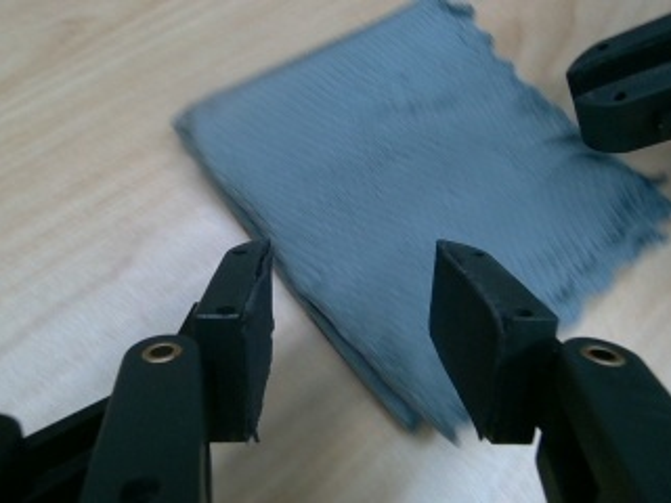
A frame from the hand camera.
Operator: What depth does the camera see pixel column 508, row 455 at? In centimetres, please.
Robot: ~12.0 cm
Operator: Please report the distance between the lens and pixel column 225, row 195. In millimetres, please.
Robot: ~140 mm
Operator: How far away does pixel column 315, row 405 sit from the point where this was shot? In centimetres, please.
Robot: ~11.8 cm
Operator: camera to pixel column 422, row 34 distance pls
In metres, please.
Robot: ~0.186 m
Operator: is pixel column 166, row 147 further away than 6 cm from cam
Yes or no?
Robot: yes
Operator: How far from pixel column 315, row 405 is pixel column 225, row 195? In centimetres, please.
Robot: ~6.8 cm
